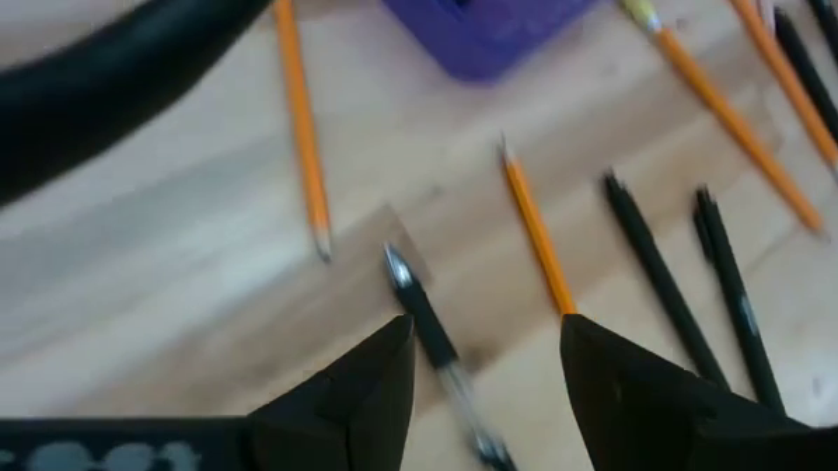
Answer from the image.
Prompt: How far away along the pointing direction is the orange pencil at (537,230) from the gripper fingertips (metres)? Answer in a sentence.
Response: Along where the gripper points, the separation between its tips and the orange pencil at (537,230) is 0.107 metres.

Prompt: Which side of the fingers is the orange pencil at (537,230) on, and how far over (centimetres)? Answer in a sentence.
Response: Measured left/right from the fingertips, the orange pencil at (537,230) sits 3.0 centimetres right.

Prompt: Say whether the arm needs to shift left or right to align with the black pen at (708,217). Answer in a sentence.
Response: To grasp the black pen at (708,217), the jaws have to slide right.

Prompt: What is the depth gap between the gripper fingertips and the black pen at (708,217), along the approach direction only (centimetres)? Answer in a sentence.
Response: The axial distance from the jaws to the black pen at (708,217) is 14.7 centimetres.

